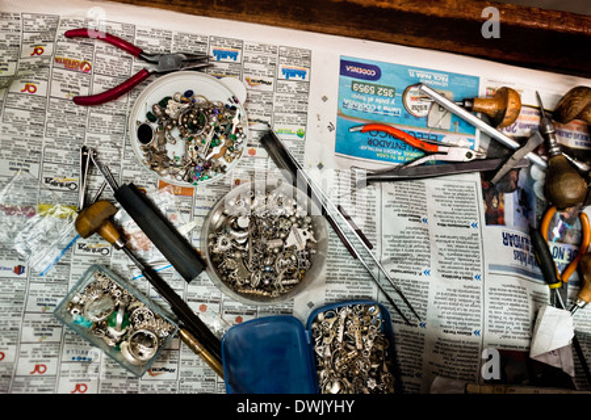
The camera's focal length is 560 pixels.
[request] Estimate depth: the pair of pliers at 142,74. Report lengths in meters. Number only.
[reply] 0.498
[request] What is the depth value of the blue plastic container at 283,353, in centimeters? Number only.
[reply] 48.9
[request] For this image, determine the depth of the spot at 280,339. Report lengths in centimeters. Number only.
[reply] 49.1
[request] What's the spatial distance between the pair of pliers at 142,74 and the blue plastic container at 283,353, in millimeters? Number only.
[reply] 276
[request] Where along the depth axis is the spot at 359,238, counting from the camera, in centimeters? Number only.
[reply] 51.8
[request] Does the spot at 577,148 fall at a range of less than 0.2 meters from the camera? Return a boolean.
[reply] false
